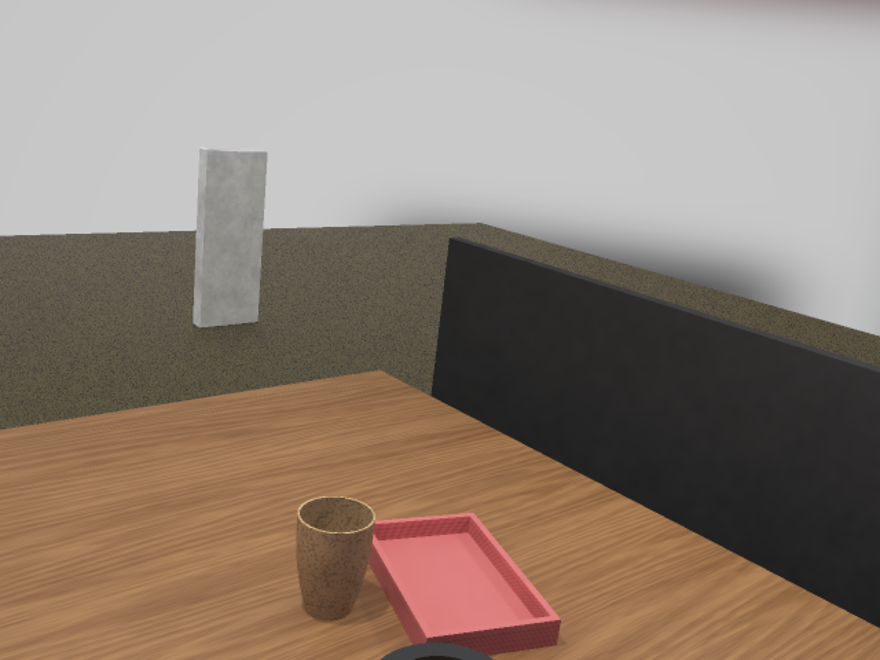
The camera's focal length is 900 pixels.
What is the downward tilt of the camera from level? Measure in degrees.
around 16 degrees

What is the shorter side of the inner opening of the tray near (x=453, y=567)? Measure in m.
around 0.100 meters

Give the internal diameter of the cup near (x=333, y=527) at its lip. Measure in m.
around 0.057 meters

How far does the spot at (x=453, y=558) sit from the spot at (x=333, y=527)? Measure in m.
around 0.129 meters

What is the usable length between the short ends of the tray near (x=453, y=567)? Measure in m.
around 0.164 meters

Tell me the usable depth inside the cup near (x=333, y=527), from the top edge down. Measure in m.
around 0.078 meters

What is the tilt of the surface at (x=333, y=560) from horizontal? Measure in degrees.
around 86 degrees

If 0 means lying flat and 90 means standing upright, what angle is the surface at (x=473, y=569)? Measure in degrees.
around 0 degrees

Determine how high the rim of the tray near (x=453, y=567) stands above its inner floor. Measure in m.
around 0.017 meters

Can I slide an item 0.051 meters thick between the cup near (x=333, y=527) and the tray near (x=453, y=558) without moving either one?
no

